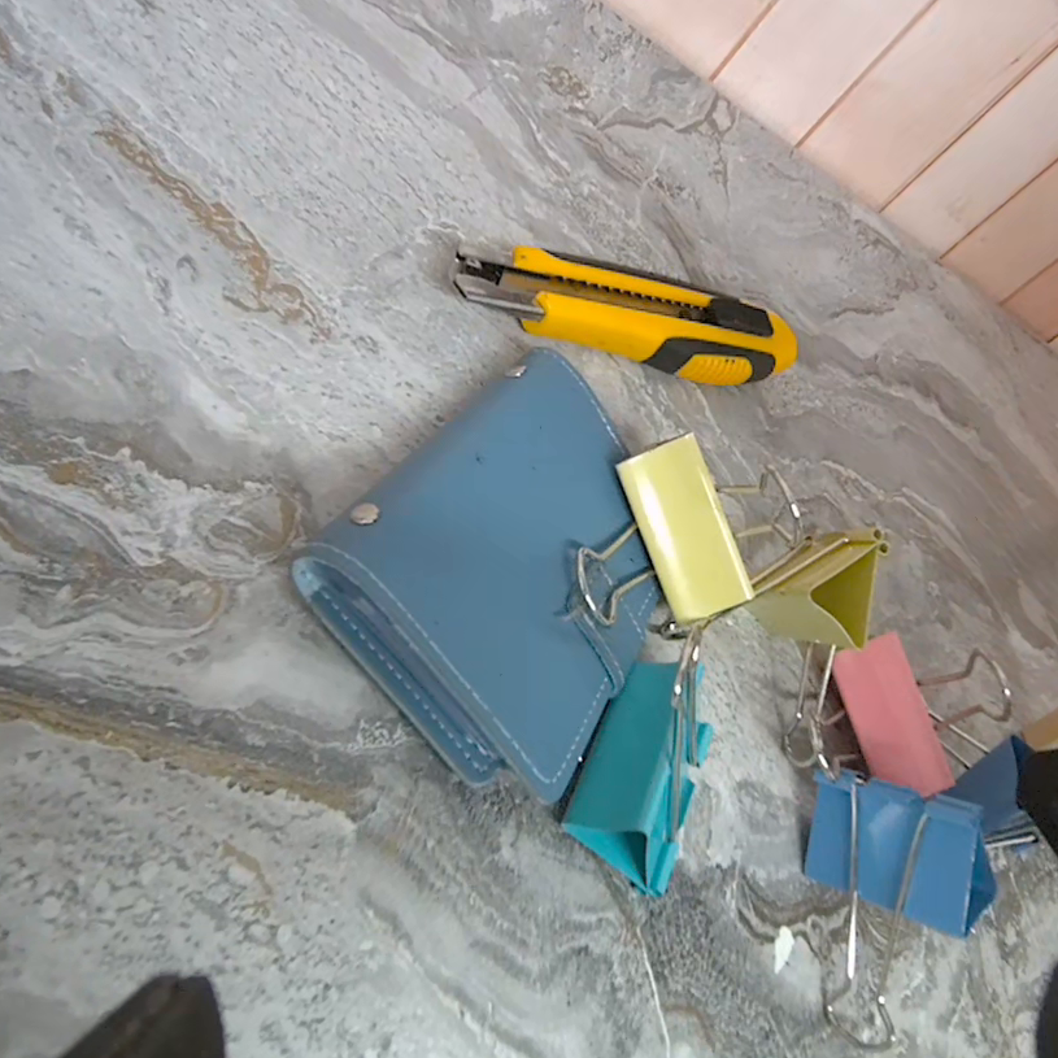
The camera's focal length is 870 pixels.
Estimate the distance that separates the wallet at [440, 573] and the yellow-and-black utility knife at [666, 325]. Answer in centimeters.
13.6 cm

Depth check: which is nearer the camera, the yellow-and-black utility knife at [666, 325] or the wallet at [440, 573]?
the wallet

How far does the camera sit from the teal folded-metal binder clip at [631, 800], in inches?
8.4 in

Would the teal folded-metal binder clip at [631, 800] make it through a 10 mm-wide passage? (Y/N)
N

